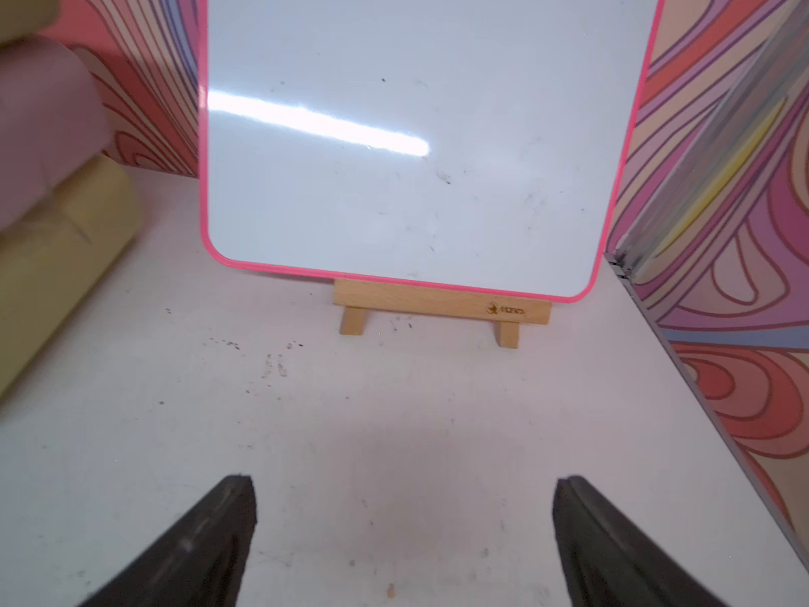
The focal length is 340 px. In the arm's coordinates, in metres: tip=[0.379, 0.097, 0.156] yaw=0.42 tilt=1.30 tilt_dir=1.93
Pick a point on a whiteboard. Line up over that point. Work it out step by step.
Whiteboard: pixel (414, 147)
Where the gripper would land: (362, 596)
Gap right in the image ≈ -0.003 m
Gap up in the image ≈ 0.242 m
Image right, in the arm's axes = (cos(yaw), sin(yaw)) = (cos(0.42), sin(0.42)) = (0.913, 0.408)
Image up, in the arm's axes = (-sin(yaw), cos(yaw)) = (-0.408, 0.913)
Move = gap right × image right + gap up × image up = -0.003 × (0.913, 0.408) + 0.242 × (-0.408, 0.913) = (-0.101, 0.220) m
New position = tip + move = (0.379, 0.097) + (-0.101, 0.220) = (0.278, 0.317) m
Length of the move = √((-0.101)² + 0.220²) = 0.242 m
Lined up already (within 0.02 m)? 0.242 ≥ 0.02, so no
